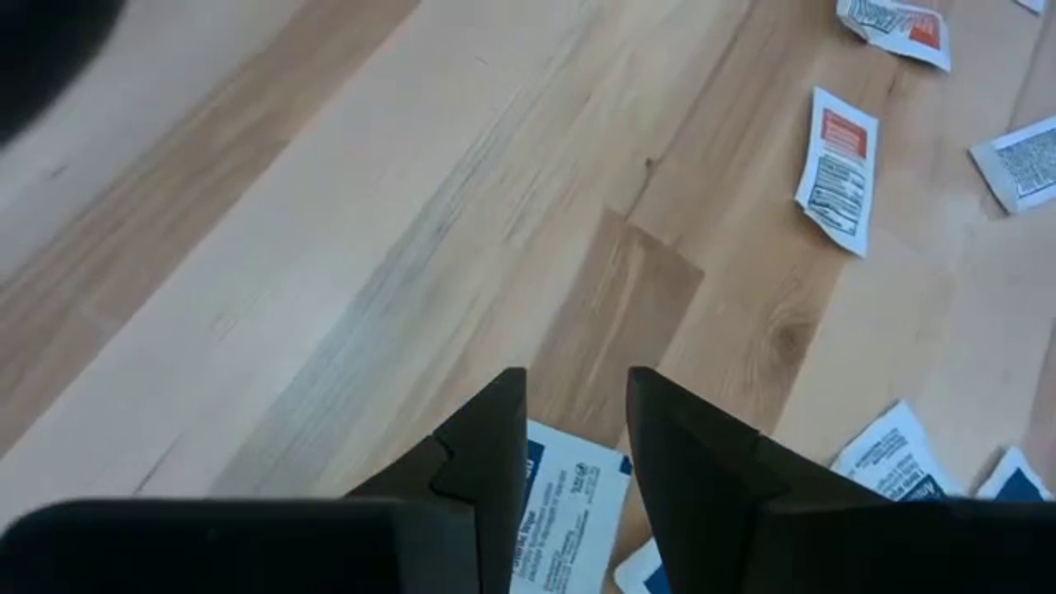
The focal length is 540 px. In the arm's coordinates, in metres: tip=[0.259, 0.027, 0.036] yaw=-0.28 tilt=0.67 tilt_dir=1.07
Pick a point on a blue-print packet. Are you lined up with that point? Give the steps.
Blue-print packet: pixel (553, 520)
Going straight down, the gripper lands at: (536, 418)
Error right in the picture ≈ 0.005 m
Error up in the picture ≈ -0.029 m
Picture right, in the arm's axes = (cos(yaw), sin(yaw)) = (cos(-0.28), sin(-0.28)) = (0.961, -0.276)
Picture up, in the arm's axes = (-sin(yaw), cos(yaw)) = (0.276, 0.961)
Move = error right * picture right + error up * picture up = 0.005 * (0.961, -0.276) + (-0.029) * (0.276, 0.961) = (-0.003, -0.029) m
Target = tip + move = (0.259, 0.027) + (-0.003, -0.029) = (0.256, -0.002) m
Distance to move = sqrt((-0.003)^2 + (-0.029)^2) = 0.029 m
Lined up (within 0.02 m)? 0.029 >= 0.02, so no
